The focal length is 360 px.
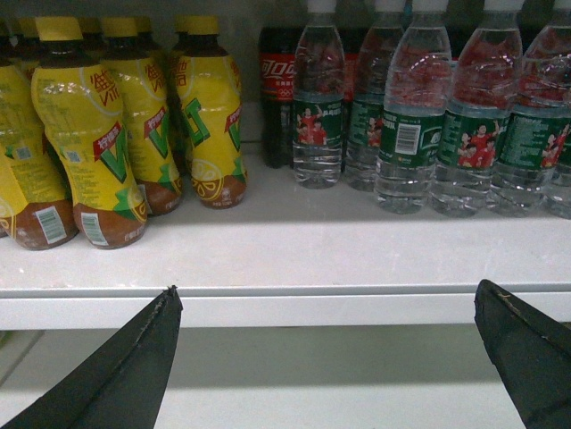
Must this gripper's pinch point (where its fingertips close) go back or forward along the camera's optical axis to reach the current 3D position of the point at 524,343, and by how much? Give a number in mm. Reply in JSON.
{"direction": "back", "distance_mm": 18}

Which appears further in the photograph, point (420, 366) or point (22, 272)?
point (420, 366)

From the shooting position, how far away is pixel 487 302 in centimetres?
9.5

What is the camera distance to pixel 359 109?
0.429 m

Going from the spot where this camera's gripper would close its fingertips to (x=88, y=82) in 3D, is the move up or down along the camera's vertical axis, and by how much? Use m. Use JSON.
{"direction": "up", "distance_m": 0.137}

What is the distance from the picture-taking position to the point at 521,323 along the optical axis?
8.2 centimetres

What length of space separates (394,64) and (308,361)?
1.369ft

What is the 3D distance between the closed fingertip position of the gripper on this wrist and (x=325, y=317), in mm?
226

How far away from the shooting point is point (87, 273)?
0.330 metres

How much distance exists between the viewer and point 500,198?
0.408m

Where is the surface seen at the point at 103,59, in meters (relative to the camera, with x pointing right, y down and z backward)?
(-0.174, -0.152, -0.329)

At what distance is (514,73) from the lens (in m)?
0.339

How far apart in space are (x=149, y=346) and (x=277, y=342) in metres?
0.518

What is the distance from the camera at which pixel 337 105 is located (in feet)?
1.409

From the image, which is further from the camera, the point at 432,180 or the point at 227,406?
the point at 227,406

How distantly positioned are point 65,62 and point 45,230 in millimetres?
161

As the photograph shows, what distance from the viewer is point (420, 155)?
38.0 centimetres

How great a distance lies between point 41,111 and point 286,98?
279 mm

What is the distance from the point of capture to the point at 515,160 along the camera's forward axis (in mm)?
382

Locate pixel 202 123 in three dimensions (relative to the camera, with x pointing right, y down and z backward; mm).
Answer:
(-95, -105, -375)

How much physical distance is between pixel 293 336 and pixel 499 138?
0.405 meters

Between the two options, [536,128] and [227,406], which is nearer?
[536,128]

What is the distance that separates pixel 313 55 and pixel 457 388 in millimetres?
479

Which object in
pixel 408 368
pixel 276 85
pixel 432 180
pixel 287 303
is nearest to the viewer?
pixel 287 303

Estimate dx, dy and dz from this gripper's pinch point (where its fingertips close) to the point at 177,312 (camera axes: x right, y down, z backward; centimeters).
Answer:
(-4.1, 0.2, 0.1)

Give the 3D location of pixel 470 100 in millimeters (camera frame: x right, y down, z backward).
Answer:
(176, -122, -352)

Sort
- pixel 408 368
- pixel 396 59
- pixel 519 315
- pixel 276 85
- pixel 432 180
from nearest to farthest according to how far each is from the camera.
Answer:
pixel 519 315
pixel 396 59
pixel 432 180
pixel 276 85
pixel 408 368
